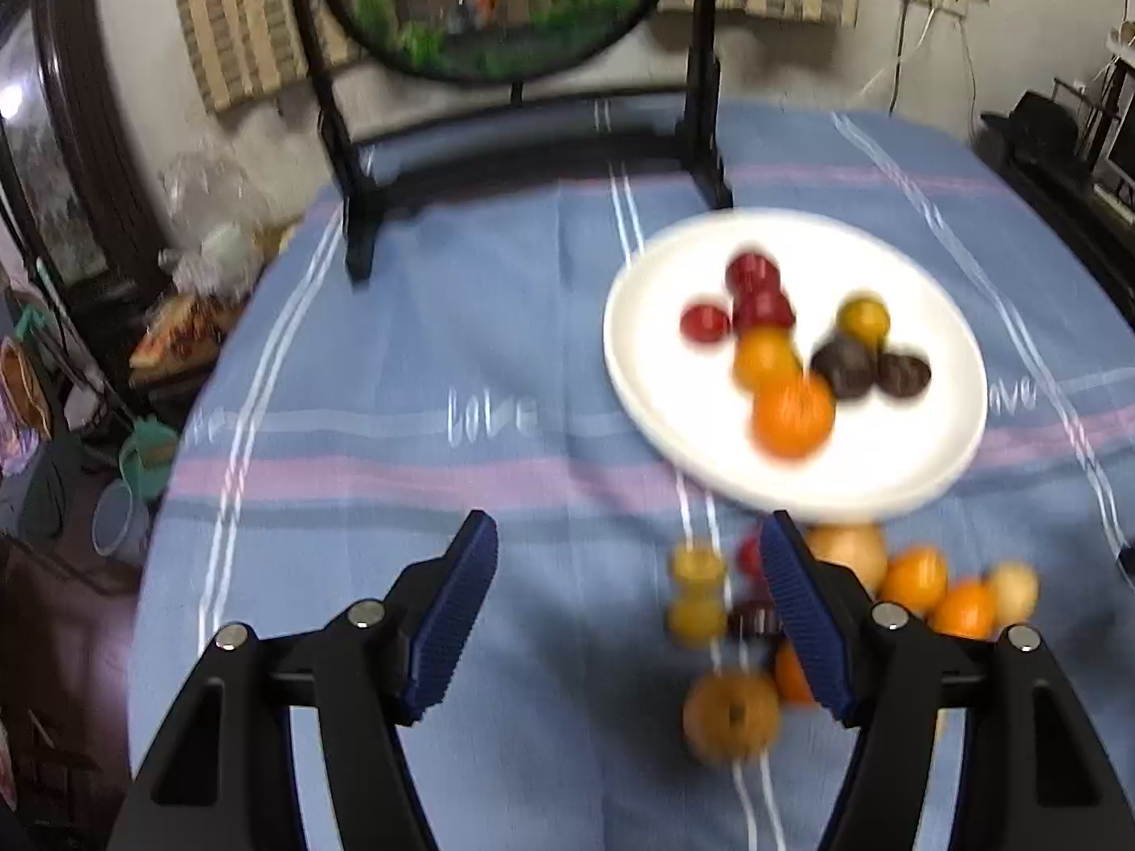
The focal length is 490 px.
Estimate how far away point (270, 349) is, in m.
0.329
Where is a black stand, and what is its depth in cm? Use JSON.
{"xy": [690, 145], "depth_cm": 44.1}
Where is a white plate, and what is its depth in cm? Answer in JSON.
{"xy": [891, 454], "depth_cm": 26.7}
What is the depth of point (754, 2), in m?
0.688
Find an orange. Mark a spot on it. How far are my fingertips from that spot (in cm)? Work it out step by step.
Where the fingertips would meet: pixel (624, 517), depth ~ 13.1 cm
Orange: pixel (793, 414), depth ~ 24.3 cm
Ahead = object depth - fingertip depth = 24.3 - 13.1 = 11.2 cm
Right of the fingertips ~ 8.6 cm
Down from the fingertips ~ -2.2 cm
Total distance = sqrt(ahead**2 + right**2 + down**2) = sqrt(11.2**2 + 8.6**2 + (-2.2)**2) = 14.3 cm
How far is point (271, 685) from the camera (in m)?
0.057
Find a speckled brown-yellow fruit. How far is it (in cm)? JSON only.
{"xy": [731, 711], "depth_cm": 17.2}
